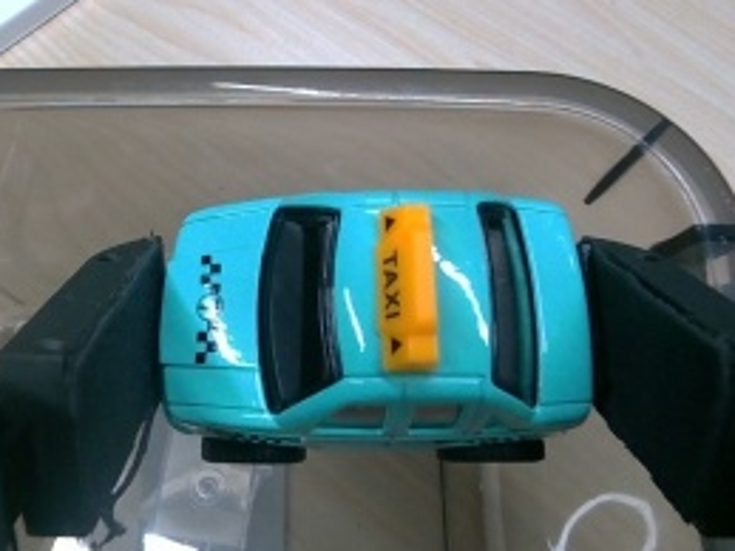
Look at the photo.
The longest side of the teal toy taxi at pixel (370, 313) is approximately 2 in.
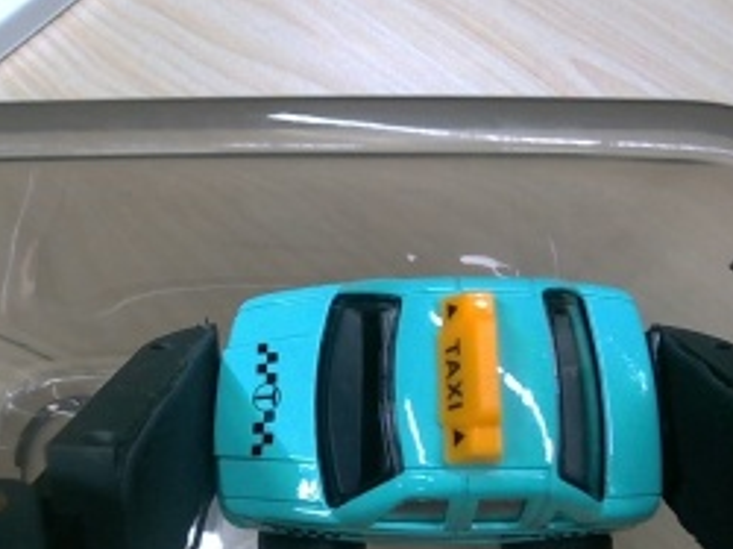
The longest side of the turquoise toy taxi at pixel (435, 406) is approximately 2 in.
